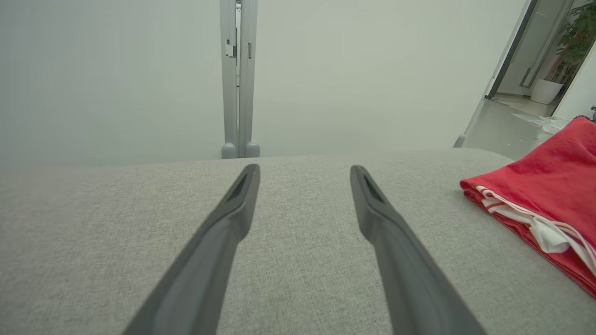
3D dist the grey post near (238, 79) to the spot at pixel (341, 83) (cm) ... 29.6
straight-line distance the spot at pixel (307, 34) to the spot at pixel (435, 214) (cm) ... 50.7
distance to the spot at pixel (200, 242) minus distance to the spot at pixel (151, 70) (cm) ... -42.7
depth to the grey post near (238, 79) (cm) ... 57.0
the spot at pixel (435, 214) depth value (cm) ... 26.3
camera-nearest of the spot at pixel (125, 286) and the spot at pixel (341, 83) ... spot at pixel (125, 286)
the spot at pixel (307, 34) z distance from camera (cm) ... 56.9
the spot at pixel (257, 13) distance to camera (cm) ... 50.9
